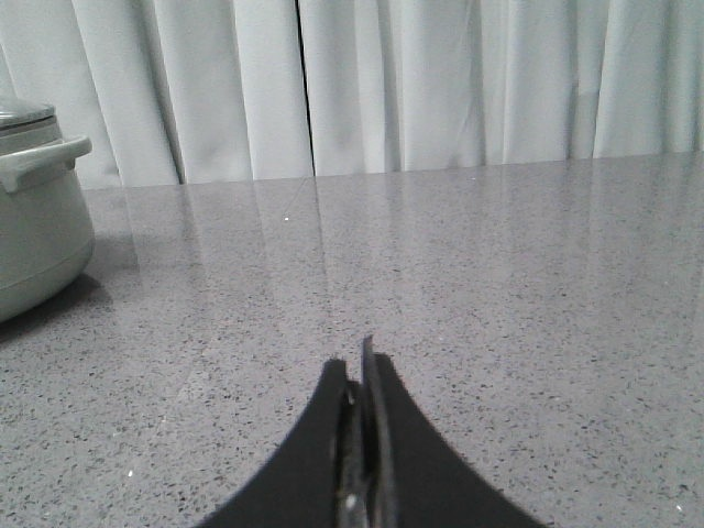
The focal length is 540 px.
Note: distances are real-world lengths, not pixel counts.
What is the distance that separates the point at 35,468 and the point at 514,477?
0.713ft

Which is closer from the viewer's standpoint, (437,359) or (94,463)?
(94,463)

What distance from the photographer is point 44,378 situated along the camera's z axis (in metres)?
0.33

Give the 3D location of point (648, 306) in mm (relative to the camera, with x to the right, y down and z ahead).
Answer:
(194, 36, 353)

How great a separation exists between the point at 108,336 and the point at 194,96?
467 millimetres

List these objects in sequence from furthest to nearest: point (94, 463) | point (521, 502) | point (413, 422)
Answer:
point (94, 463)
point (521, 502)
point (413, 422)

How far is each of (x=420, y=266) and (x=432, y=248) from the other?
0.143ft

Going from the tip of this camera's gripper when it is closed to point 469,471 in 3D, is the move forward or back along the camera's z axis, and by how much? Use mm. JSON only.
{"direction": "back", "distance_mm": 43}

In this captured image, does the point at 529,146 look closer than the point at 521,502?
No

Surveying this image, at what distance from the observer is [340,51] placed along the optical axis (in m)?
0.72

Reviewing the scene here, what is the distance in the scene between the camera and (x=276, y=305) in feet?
1.31

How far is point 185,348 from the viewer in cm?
35.0

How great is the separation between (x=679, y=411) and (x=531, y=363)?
0.236 ft

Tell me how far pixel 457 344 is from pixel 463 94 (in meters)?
0.49

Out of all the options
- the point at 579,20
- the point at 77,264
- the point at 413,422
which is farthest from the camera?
the point at 579,20

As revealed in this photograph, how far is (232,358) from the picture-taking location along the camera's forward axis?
1.096 ft

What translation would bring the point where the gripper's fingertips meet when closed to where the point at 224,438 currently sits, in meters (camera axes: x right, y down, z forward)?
(-0.063, 0.059, 0.148)

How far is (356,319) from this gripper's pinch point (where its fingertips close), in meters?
0.25

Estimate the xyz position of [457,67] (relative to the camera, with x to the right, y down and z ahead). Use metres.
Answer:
(0.143, -0.242, 0.718)

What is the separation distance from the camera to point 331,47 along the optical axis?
0.72 m

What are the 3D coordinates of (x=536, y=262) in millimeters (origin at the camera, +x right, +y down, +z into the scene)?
(150, 9, 435)

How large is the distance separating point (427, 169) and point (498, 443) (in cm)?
56.1

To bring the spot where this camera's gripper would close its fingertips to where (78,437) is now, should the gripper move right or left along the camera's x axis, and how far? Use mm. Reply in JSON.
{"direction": "left", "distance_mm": 139}

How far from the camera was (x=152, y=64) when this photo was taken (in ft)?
2.45

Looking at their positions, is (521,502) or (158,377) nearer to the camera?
(521,502)

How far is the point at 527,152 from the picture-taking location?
0.76 metres

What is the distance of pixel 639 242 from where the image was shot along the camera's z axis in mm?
454
